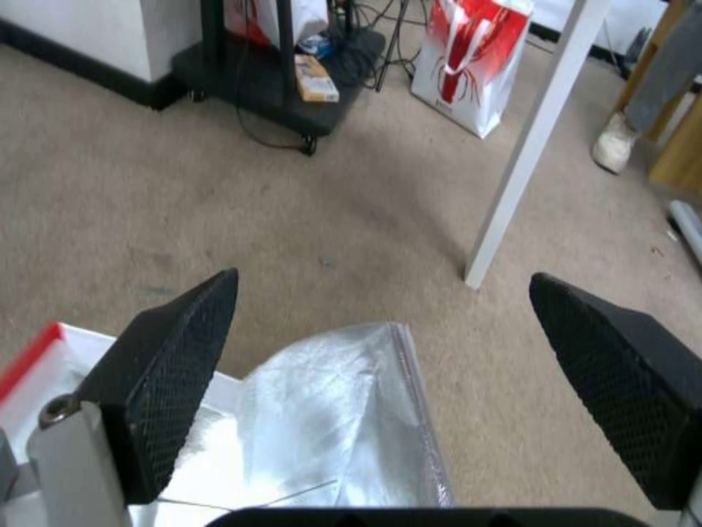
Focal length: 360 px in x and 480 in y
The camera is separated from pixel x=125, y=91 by 84.2 cm.
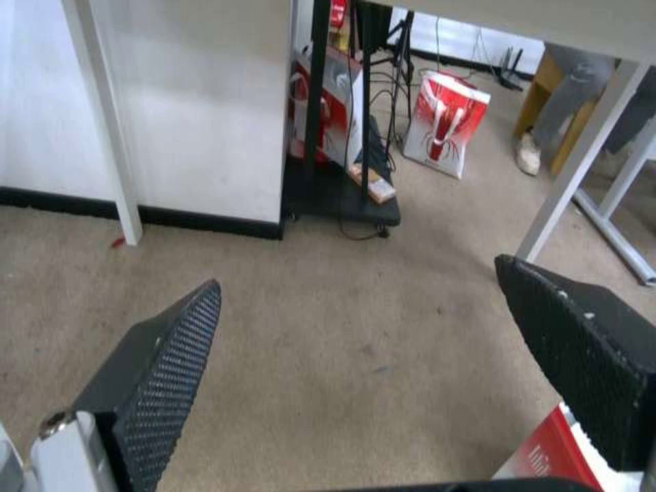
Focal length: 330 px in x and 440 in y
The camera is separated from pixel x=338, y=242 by 113.0 cm.
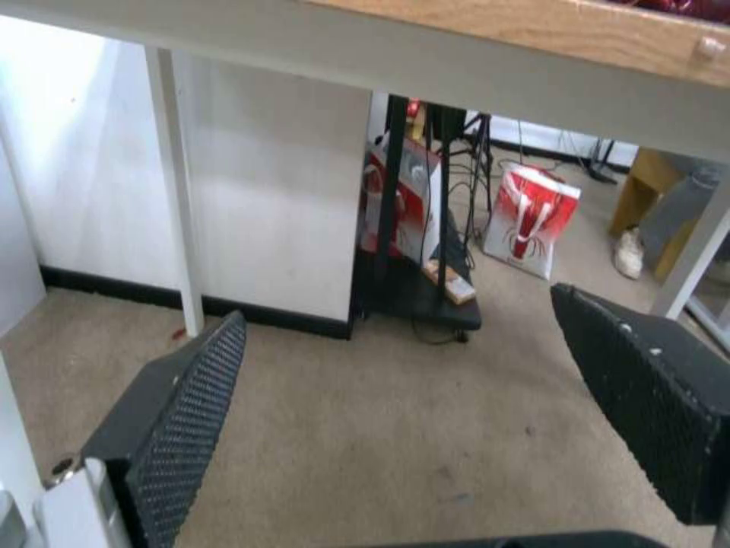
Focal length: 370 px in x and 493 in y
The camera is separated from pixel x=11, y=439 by 48.9 cm.
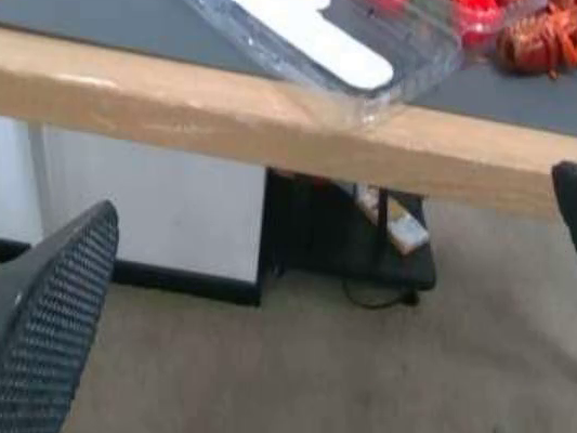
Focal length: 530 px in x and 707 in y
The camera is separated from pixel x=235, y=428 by 99.1 cm.
